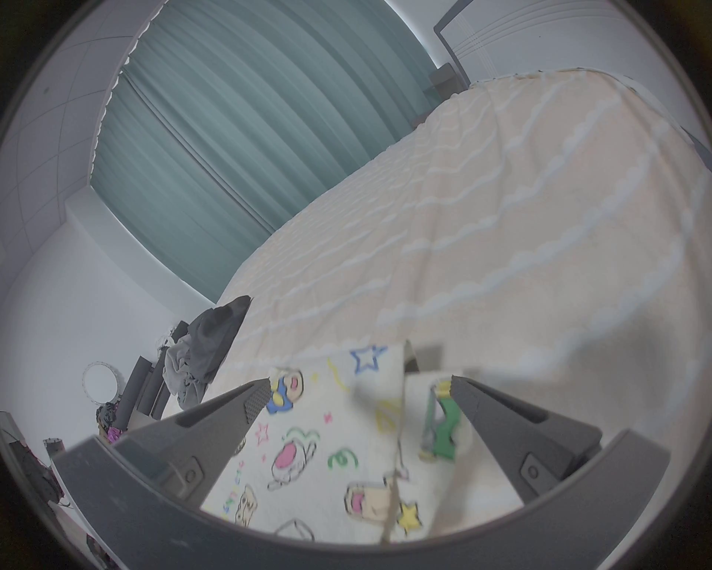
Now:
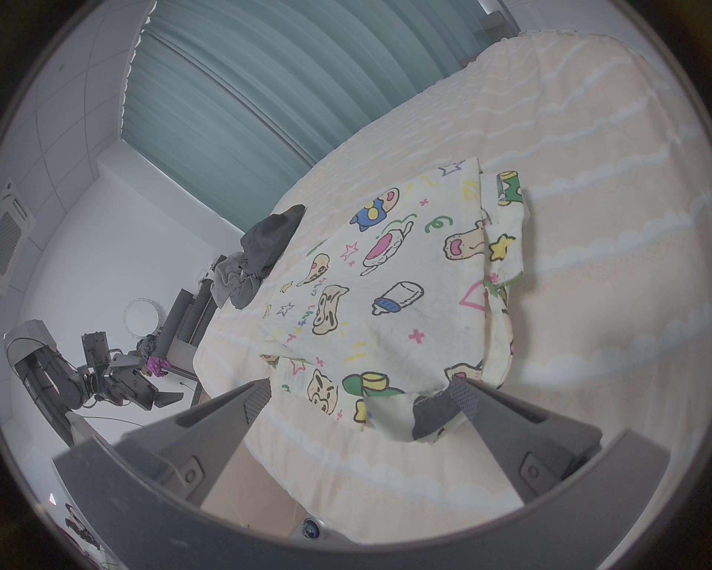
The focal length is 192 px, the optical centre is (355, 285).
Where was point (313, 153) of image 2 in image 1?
[271, 221]
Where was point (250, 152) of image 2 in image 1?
[210, 217]
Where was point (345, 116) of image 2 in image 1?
[301, 184]
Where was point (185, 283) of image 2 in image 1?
[143, 351]
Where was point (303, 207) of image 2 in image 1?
[248, 299]
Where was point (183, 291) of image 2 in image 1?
[141, 358]
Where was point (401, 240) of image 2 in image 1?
[303, 464]
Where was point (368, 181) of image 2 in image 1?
[305, 288]
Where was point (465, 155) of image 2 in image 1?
[403, 286]
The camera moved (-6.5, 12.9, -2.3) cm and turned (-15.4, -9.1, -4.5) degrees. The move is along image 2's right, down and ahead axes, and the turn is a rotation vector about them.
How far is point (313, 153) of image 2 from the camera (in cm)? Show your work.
Match in image 1: (271, 221)
Lens distortion: too large to triangulate
Estimated depth ≈ 146.5 cm
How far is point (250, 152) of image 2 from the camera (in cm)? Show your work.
Match in image 1: (210, 217)
Lens distortion: too large to triangulate
Estimated depth ≈ 146.6 cm
